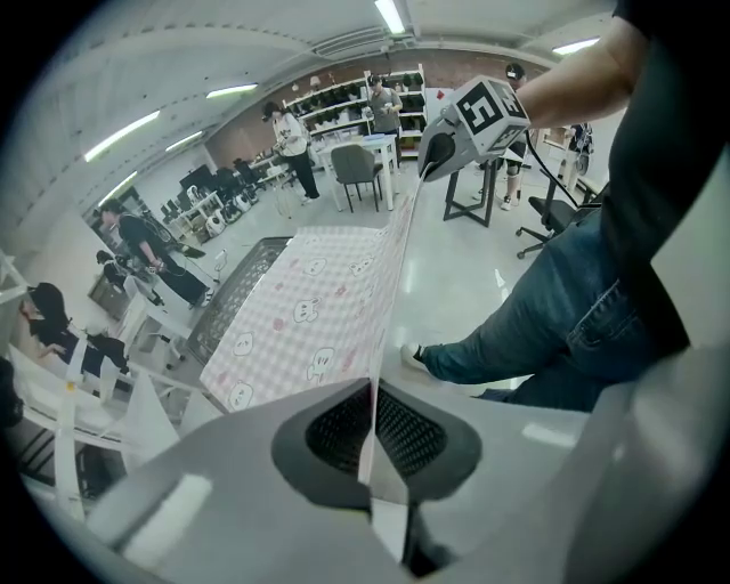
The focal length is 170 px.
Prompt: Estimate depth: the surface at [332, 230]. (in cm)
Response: approximately 67.8 centimetres

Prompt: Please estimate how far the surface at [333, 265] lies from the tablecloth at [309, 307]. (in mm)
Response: approximately 169 millimetres

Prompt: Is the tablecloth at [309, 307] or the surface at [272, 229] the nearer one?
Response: the tablecloth at [309, 307]

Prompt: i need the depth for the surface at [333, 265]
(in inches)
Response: approximately 22.3 inches

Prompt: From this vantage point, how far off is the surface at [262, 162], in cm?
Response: approximately 345.7 centimetres

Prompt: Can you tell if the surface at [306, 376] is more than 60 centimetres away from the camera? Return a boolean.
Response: false

